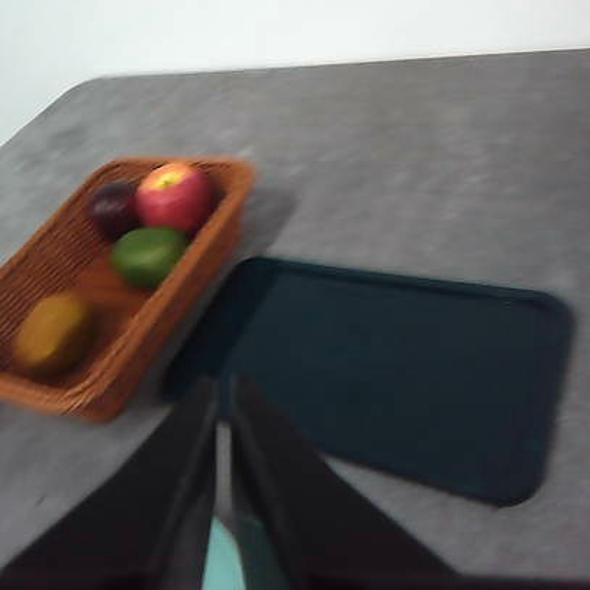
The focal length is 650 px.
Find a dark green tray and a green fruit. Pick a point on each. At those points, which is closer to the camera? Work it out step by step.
Dark green tray: at (426, 380), depth ≈ 43.7 cm
Green fruit: at (145, 252), depth ≈ 55.3 cm
Comparison: 43.7 < 55.3
Closer: dark green tray
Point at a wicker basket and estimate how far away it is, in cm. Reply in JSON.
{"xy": [65, 257], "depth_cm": 63.2}
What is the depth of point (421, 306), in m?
0.48
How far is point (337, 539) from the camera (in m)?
0.07
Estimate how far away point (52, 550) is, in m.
0.07
